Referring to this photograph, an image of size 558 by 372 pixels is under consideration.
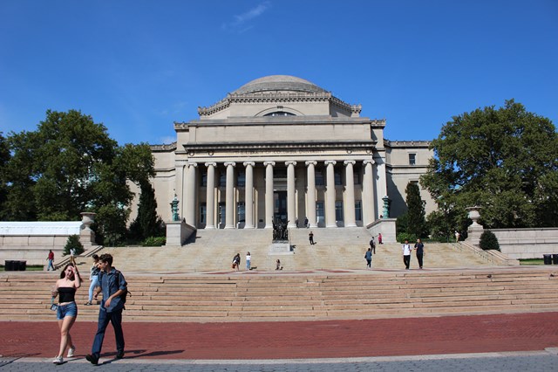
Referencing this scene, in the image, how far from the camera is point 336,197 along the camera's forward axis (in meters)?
56.6

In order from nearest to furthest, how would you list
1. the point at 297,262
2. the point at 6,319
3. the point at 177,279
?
the point at 6,319 → the point at 177,279 → the point at 297,262

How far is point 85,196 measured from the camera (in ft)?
154

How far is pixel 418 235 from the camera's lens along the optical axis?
46500mm

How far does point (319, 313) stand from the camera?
1647 centimetres

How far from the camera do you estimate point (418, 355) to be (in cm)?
919

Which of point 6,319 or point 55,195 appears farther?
point 55,195

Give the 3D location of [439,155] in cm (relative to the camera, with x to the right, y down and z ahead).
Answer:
(1654, -318, 4703)

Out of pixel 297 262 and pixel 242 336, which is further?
pixel 297 262

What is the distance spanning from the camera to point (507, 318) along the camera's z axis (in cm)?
1503

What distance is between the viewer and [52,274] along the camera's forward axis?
2178 cm

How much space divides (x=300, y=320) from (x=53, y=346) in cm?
765

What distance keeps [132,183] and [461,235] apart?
1710 inches

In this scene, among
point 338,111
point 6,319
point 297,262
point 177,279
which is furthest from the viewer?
point 338,111

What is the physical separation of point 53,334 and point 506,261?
93.8ft

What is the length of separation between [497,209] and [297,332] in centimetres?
3283

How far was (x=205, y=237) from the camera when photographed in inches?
1831

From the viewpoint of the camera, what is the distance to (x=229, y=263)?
34.7m

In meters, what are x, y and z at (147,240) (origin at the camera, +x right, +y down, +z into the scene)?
(-12.53, 5.20, 43.69)

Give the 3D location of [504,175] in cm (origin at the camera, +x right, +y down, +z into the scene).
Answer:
(2037, -98, 4134)

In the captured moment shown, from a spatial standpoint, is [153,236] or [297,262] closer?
[297,262]

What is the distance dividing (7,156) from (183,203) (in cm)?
2022

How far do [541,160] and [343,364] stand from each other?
3990cm
